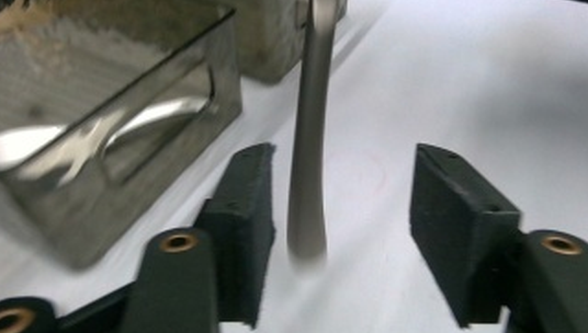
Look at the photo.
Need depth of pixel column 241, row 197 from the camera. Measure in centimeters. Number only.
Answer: 8.0
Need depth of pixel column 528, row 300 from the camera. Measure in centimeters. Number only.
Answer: 6.1
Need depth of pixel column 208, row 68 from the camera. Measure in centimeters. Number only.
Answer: 23.0
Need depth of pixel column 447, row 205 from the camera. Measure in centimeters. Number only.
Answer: 8.0
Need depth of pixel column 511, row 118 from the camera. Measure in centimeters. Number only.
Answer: 28.5
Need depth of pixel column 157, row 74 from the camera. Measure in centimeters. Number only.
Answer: 19.3
